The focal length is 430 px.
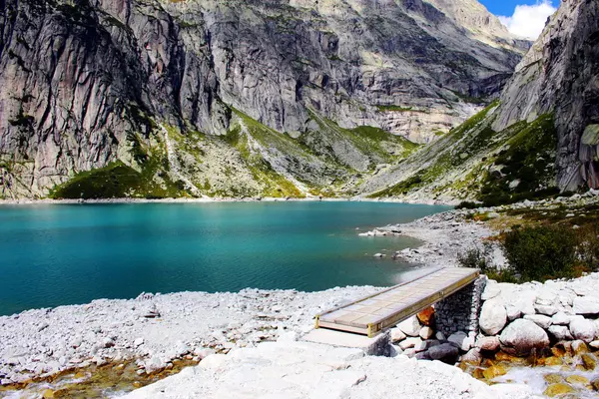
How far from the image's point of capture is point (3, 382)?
18719 millimetres

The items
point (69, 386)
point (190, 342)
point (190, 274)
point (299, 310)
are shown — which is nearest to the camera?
point (69, 386)

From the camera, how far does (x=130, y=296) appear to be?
3578cm

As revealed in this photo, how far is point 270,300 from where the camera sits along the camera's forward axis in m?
31.3

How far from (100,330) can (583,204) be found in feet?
204

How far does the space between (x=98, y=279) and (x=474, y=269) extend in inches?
1344

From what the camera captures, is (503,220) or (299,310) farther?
(503,220)

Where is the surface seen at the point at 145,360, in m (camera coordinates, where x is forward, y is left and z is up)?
(20.59, 7.31, -7.64)

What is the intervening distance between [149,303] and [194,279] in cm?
1123

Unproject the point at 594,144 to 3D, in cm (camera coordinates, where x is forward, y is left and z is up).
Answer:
(7700, -5224, 981)

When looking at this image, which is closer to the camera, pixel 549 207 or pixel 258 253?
pixel 258 253

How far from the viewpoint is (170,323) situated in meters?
25.5

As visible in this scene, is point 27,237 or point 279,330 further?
point 27,237

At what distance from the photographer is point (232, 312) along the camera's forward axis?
2772 cm

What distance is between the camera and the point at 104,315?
2723cm

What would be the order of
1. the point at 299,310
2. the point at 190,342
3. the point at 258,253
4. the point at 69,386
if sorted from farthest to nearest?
1. the point at 258,253
2. the point at 299,310
3. the point at 190,342
4. the point at 69,386

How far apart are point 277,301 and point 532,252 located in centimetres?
1793

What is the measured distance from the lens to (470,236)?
5709 cm

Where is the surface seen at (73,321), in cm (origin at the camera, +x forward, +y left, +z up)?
(2605, 1355, -733)

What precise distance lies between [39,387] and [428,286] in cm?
1794

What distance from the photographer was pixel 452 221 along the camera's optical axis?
74.6 metres

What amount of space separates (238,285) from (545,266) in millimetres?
24228

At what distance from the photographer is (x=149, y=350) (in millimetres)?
21672
